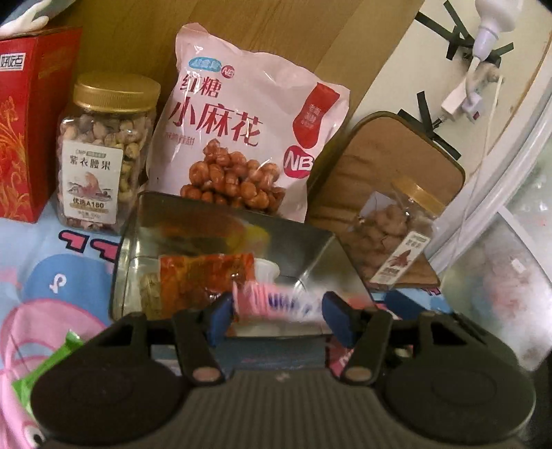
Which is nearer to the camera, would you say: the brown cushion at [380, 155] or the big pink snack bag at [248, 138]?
The big pink snack bag.
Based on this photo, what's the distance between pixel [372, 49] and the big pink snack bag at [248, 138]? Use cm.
Around 22 centimetres.
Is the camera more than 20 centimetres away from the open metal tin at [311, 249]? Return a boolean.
True
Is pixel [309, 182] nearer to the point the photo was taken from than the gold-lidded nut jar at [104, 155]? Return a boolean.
False
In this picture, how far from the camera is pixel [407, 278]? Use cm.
Around 44 centimetres.
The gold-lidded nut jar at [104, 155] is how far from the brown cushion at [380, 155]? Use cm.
Around 38 centimetres.
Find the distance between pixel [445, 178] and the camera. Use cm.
Around 45 centimetres.
